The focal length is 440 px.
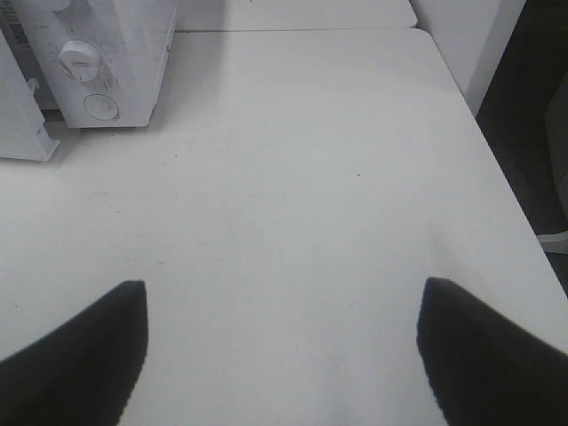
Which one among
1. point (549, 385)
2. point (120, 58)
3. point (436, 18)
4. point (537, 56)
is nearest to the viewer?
point (549, 385)

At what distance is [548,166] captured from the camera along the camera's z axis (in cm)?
154.9

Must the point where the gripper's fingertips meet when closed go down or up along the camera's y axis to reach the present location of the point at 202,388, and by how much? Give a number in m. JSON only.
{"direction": "down", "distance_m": 0.117}

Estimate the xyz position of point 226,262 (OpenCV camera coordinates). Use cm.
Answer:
(-5.4, 6.3, 41.7)

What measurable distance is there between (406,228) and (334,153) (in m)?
0.127

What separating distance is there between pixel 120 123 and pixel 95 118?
0.027 meters

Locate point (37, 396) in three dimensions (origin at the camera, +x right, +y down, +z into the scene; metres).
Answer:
(-0.037, 0.030, 0.068)

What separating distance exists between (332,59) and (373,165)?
0.732 feet

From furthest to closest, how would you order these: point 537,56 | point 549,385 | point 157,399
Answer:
point 537,56 → point 157,399 → point 549,385

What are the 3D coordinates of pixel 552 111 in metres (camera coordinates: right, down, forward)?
(0.984, -0.309, 1.641)

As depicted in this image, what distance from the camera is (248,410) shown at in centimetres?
33.3

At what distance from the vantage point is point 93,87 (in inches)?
18.70

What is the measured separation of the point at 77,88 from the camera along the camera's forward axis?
1.560ft

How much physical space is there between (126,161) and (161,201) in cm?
7.9

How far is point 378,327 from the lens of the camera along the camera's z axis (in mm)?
375

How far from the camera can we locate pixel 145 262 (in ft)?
1.371

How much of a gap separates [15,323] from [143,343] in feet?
1.092

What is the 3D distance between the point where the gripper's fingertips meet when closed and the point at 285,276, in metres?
0.290

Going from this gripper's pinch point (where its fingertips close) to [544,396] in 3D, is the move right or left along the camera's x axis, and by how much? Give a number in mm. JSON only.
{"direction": "right", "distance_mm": 40}

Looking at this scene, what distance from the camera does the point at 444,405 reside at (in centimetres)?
10.7

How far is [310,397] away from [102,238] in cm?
24.6

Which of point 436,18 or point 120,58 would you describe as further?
point 436,18

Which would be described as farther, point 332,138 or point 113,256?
point 332,138

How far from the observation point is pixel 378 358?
1.173 ft

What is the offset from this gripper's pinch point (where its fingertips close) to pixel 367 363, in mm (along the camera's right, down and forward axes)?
(67, 102, 235)

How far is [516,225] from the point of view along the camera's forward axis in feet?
1.484

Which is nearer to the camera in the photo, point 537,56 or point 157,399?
point 157,399
